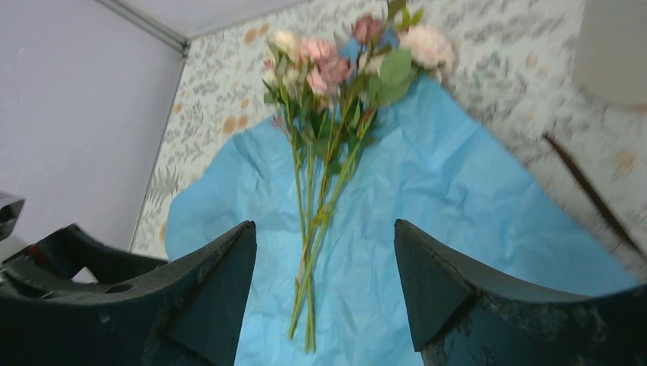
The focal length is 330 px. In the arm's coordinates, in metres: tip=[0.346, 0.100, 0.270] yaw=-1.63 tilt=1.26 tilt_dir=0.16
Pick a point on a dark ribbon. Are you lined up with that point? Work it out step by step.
Dark ribbon: at (587, 191)
Where the gripper would land if lowered vertically: (463, 264)
Gap right in the image ≈ 0.120 m
Gap up in the image ≈ 0.061 m
Image right, in the arm's axes = (cos(yaw), sin(yaw)) = (cos(-1.63), sin(-1.63)) = (-0.059, -0.998)
Image up, in the arm's axes = (-sin(yaw), cos(yaw)) = (0.998, -0.059)
Move = gap right · image right + gap up · image up = 0.120 · (-0.059, -0.998) + 0.061 · (0.998, -0.059) = (0.054, -0.123) m
Target = tip + move = (0.346, 0.100) + (0.054, -0.123) = (0.400, -0.023) m
Distance to move = √(0.054² + (-0.123)²) = 0.134 m
Lined up (within 0.02 m)? 0.134 ≥ 0.02, so no
